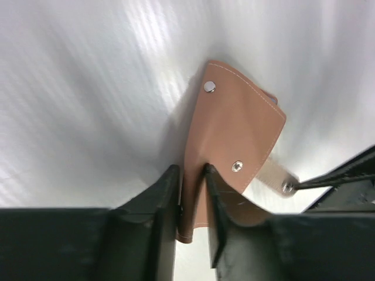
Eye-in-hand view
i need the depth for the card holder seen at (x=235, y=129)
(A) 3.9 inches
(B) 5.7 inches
(B) 5.7 inches
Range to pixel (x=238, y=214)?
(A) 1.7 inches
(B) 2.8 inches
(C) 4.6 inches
(B) 2.8 inches
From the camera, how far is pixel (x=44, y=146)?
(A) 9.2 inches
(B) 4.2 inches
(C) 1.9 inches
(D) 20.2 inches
(B) 4.2 inches
